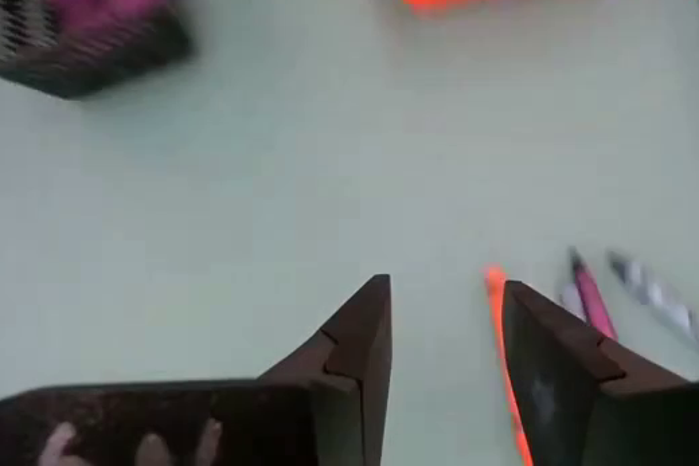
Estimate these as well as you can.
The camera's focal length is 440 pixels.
Relative to the hand, does the black basket located at (67, 63) fall on the left or right? -> left
In the direction the gripper is pointing, how far off is the black basket located at (67, 63)? (in millimeters) Roughly is fine. -> 161
In the wrist-mounted camera's frame, is an up or a down shift needed to point at the black basket located at (67, 63)? -> up
